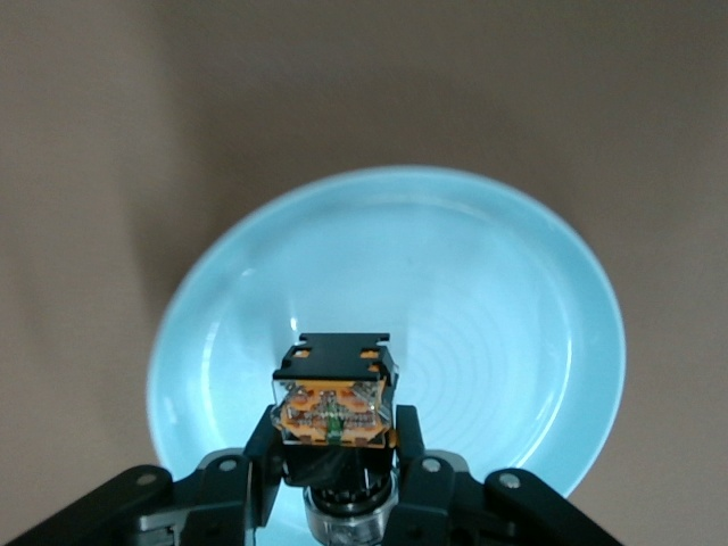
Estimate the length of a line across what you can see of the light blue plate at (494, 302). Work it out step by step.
Physical size ≈ 17.0 cm
Edges: (165, 317), (622, 336)
Size in the image = √((622 - 165)² + (336 - 317)²) = 457 px
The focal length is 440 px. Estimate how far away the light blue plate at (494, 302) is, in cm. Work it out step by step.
Distance from the camera = focal length × physical size / size in the image = 440 × 17.0 / 457 = 16.4 cm
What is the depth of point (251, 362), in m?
0.17
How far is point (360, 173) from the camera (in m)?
0.14
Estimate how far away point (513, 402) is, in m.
0.19
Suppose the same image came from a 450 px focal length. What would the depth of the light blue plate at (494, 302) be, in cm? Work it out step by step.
Distance from the camera = focal length × physical size / size in the image = 450 × 17.0 / 457 = 16.7 cm
